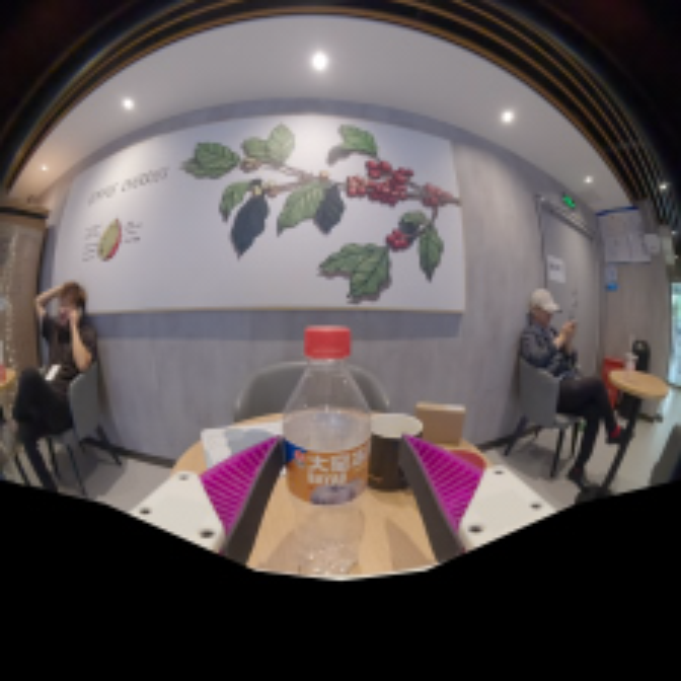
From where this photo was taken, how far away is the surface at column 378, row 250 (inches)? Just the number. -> 52.4
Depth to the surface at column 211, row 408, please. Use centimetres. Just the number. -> 132.1
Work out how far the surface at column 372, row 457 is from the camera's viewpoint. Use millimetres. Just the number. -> 356
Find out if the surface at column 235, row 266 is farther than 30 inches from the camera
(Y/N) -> Y
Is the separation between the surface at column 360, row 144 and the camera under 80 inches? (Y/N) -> Y
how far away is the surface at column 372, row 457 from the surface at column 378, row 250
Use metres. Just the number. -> 1.171
